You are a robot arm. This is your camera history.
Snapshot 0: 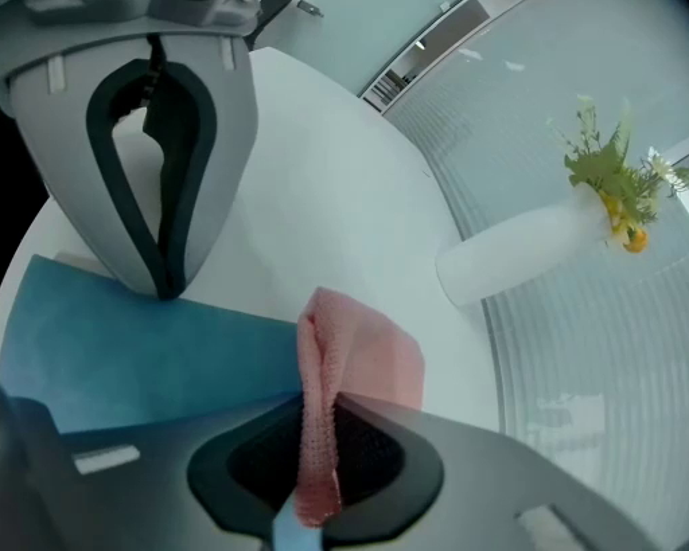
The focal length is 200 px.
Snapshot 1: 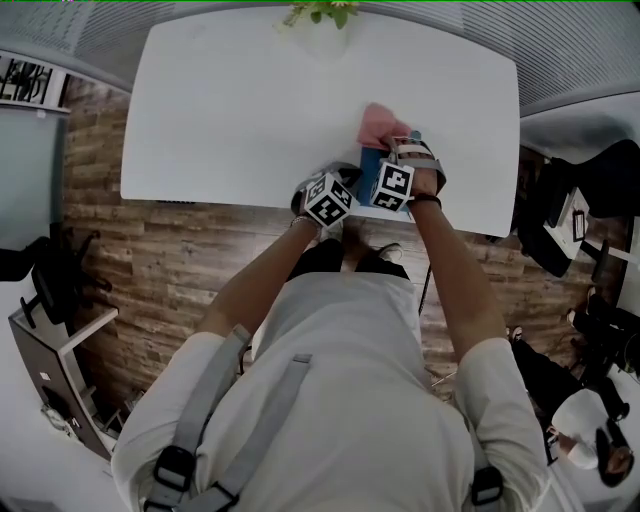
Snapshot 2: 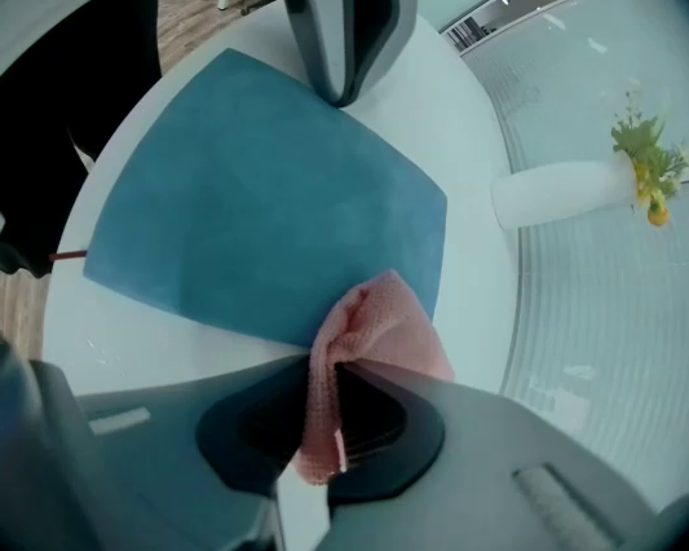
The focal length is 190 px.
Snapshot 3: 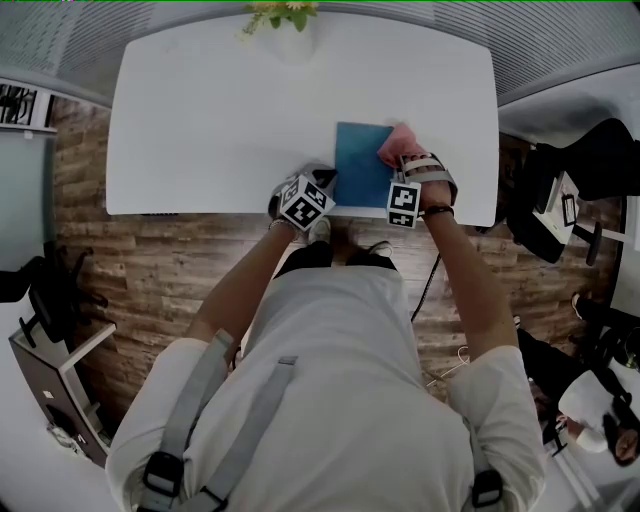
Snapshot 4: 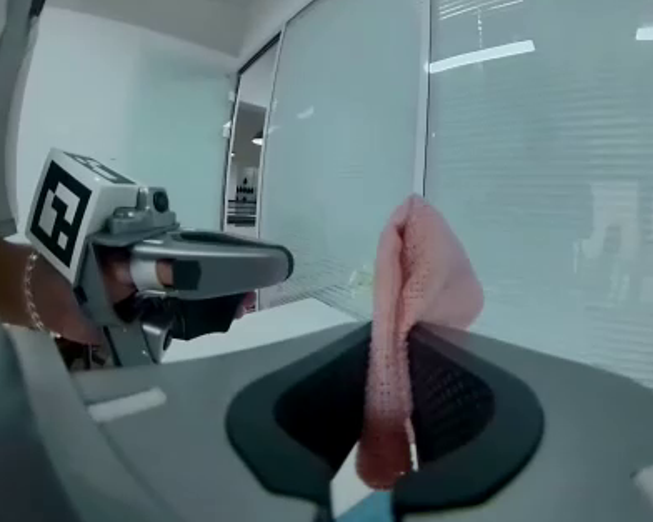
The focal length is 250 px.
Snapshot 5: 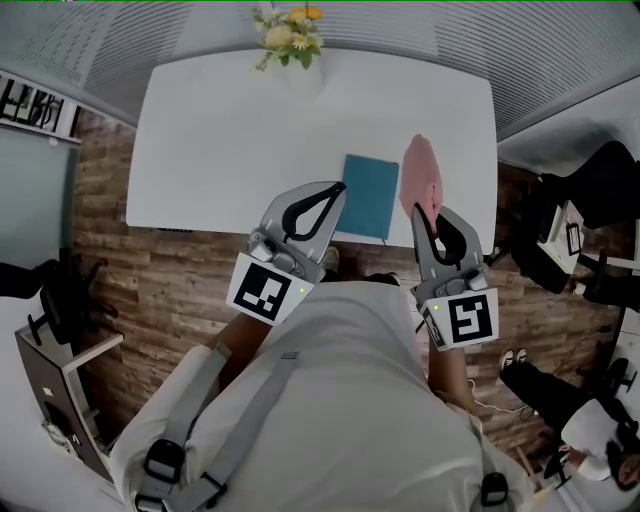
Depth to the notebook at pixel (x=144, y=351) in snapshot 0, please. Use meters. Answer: 0.060
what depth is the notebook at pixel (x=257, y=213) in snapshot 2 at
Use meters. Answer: 0.087
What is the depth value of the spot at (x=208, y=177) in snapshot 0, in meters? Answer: 0.064
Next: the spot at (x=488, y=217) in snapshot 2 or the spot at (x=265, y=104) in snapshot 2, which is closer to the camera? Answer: spot at (x=265, y=104) in snapshot 2
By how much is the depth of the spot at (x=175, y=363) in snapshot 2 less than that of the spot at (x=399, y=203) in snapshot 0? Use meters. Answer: 0.236
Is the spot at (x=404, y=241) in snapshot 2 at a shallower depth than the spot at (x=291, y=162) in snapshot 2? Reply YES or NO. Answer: NO
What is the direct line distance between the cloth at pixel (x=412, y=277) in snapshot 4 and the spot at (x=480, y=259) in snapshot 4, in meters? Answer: 0.562
